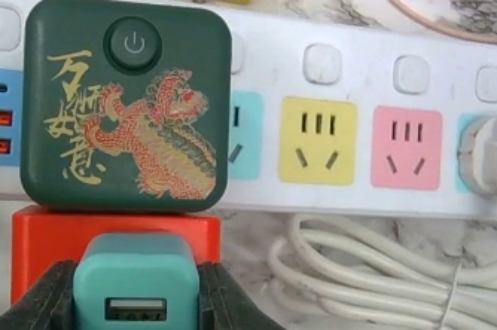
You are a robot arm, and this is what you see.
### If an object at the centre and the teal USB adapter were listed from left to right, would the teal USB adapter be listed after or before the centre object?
before

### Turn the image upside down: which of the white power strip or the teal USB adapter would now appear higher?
the teal USB adapter

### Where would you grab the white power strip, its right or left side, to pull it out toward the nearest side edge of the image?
right

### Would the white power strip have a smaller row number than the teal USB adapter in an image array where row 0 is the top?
yes

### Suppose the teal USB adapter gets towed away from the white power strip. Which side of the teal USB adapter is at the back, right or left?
right

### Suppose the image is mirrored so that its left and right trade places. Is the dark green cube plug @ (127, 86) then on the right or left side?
right

